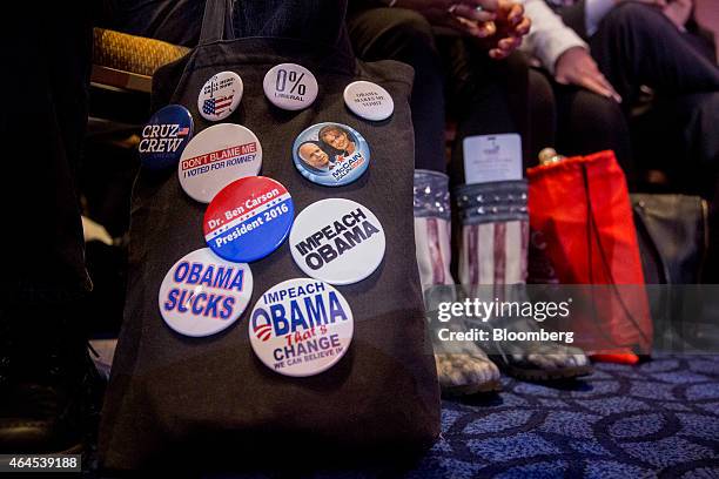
Straight-line distance, the red white and blue button at (301,328) to pixel (169,315)? (Unit: cm) No need to be exact.
Answer: 11cm or so.
Depth reading at the impeach obama button at (337,241)? (Unit: cm) No need to be exact.
Answer: Roughly 65cm.
How far off is the red white and blue button at (301,328) from whoever took this picture? (Unit: cm) No need to be exact.
Answer: That's 62cm.
Which is closer to the camera if you compare the shoe at (436,274) and pixel (541,295)?
Answer: Pretty sure it's the shoe at (436,274).
Between pixel (398,309) and pixel (611,38), what's closest to the camera?
Answer: Pixel (398,309) is nearer.
From this vantage point, how far off is pixel (169,315)? (Unit: cm) No need to be exact.
Answer: It's about 63cm away.
I'd like to know the distance between the impeach obama button at (337,241) and the shoe at (436,274). (Unit: cm) No need to be exact.
Answer: They're about 25cm apart.
How far are pixel (398,309) and pixel (541,295) from each other? (Unit: cm) No need to be exact.
Answer: ~50cm
